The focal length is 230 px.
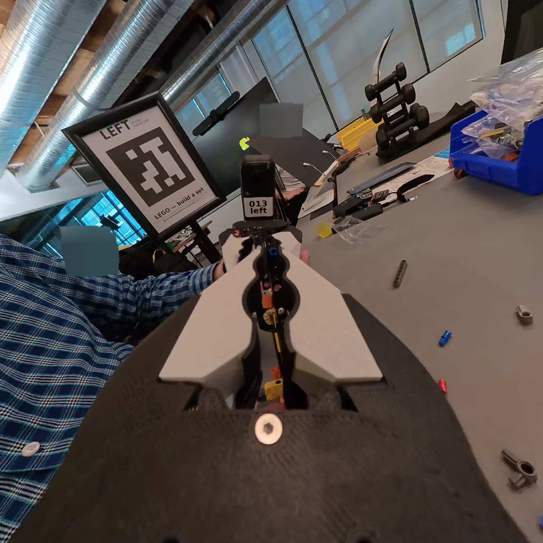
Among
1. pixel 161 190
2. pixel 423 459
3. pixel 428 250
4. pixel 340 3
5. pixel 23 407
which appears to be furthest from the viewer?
pixel 340 3

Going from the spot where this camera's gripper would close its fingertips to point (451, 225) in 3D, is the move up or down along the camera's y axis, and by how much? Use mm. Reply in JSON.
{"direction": "up", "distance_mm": 59}

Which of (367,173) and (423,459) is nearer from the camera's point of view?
(423,459)

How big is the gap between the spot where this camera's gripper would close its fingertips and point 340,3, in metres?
5.459

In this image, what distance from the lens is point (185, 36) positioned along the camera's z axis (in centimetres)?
360.5

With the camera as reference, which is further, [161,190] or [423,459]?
[161,190]

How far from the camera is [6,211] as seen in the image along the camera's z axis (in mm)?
3498

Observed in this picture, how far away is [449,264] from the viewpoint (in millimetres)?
302

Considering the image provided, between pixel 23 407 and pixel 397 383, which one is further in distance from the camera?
pixel 23 407

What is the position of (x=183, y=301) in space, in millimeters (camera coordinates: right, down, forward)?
(-161, 54, 419)

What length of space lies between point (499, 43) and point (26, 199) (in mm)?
7854

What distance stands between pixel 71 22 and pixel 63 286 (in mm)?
3174

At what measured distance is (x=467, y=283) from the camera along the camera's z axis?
263 millimetres

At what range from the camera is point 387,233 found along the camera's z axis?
449mm

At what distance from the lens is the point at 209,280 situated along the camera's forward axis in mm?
400

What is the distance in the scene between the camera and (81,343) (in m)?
0.276

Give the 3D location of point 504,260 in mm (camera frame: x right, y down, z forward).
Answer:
(267, -12, 261)

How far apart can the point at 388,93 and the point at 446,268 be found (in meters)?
5.043

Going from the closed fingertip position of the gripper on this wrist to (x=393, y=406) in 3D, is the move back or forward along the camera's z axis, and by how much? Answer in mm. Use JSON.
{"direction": "back", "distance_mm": 95}

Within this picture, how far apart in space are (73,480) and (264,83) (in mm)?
3915

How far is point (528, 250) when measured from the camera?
0.256 m

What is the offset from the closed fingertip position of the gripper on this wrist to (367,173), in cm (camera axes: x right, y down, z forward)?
(42.1, -41.5, 84.7)

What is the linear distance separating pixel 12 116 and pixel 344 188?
389.6 centimetres

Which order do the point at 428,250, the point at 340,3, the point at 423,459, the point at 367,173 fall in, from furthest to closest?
1. the point at 340,3
2. the point at 367,173
3. the point at 428,250
4. the point at 423,459

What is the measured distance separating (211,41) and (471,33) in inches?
155.27

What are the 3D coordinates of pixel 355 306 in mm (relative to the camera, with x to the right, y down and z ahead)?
(33, 14, 88)

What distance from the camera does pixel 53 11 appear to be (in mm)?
1895
